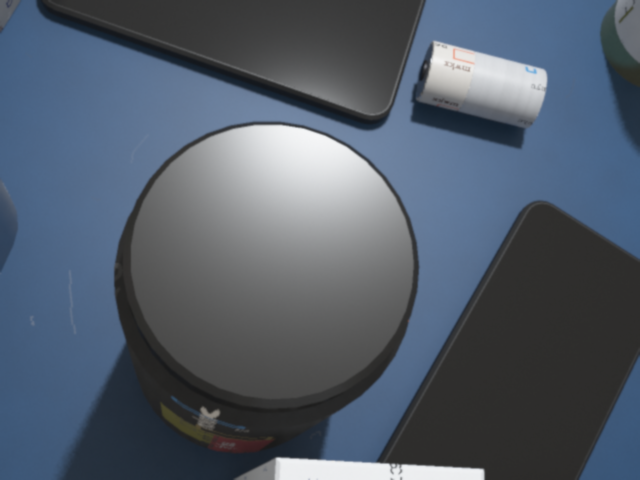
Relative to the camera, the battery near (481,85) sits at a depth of 14.7 in.
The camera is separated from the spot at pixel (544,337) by 14.3 in.
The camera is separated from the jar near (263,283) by 8.7 in.
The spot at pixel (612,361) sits 14.3 in from the camera.
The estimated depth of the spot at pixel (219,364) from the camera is 8.4 in.
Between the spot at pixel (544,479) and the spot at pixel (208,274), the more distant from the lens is the spot at pixel (544,479).
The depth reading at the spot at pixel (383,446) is 13.7 in.
